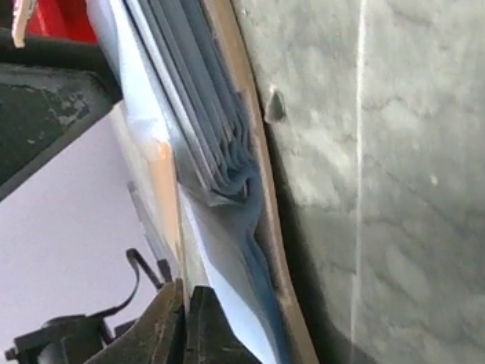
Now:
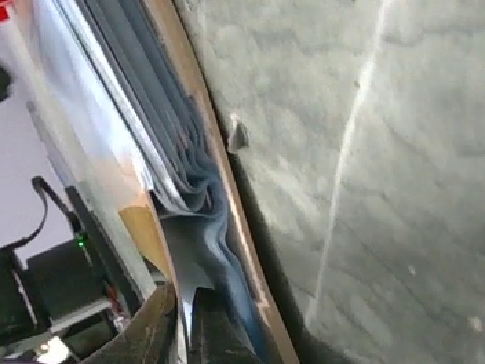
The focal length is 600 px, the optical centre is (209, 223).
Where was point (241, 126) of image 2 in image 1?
[278, 93]
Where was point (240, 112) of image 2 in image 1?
[276, 79]
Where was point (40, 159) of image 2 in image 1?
[137, 236]
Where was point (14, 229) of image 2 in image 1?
[107, 299]
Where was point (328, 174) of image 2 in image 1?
[350, 103]
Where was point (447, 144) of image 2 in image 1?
out of view
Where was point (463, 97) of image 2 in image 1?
out of view
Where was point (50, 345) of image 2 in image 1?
out of view
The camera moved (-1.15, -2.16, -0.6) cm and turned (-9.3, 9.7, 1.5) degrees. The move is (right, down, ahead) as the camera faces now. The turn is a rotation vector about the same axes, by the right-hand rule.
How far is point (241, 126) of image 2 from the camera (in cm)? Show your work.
In image 1: (278, 93)
Lens distortion: small
With the camera's turn undone = (278, 93) rotated by (9.3, -9.7, -1.5) degrees = (172, -13)
Shift in y = -13 - 126 = -139 px
Pixels from centre = -13 - 223 = -236 px
Depth = (focal length · move down - pixels from centre · move ahead) / shift = (600 · (-2.16) - (-236) · (-0.6)) / (-139) = (-1296 - 141.6) / (-139) = -1437.6 / (-139) = 10.3 cm
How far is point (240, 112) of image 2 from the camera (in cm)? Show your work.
In image 1: (276, 79)
Lens distortion: small
With the camera's turn undone = (276, 79) rotated by (9.3, -9.7, -1.5) degrees = (169, -29)
Shift in y = -29 - 112 = -141 px
Pixels from centre = -29 - 223 = -252 px
Depth = (focal length · move down - pixels from centre · move ahead) / shift = (600 · (-2.16) - (-252) · (-0.6)) / (-141) = (-1296 - 151.2) / (-141) = -1447.2 / (-141) = 10.3 cm
